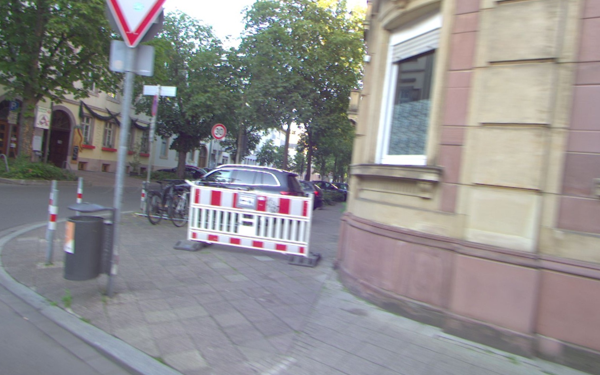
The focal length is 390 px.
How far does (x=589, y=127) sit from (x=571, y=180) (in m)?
0.49

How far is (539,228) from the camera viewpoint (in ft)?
12.4

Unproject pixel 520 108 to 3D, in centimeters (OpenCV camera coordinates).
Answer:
(216, -75, 388)

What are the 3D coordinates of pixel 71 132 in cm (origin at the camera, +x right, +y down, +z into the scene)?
(-1525, -355, 2566)

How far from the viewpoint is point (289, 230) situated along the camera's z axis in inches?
392

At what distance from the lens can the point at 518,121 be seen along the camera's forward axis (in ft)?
12.7

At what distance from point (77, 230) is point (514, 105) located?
7449 millimetres

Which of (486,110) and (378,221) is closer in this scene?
(486,110)

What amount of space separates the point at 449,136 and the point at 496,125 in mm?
507

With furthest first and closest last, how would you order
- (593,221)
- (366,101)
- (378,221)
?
(366,101) → (378,221) → (593,221)

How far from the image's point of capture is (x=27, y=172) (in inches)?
609

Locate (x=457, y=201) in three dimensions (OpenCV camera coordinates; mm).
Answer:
(1717, 152, 4303)

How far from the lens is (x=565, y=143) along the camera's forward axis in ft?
12.3

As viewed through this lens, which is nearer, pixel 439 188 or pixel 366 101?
pixel 439 188

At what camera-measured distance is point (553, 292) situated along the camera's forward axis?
369 cm

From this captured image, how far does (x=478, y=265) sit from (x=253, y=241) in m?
3.58

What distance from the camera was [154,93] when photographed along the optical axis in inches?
419

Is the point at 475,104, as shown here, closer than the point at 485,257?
No

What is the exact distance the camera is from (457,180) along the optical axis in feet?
14.1

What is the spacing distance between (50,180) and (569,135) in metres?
18.3

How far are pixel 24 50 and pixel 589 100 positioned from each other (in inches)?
724

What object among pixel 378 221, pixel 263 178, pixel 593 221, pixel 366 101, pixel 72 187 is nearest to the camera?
pixel 593 221

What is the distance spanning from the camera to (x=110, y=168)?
29.6m
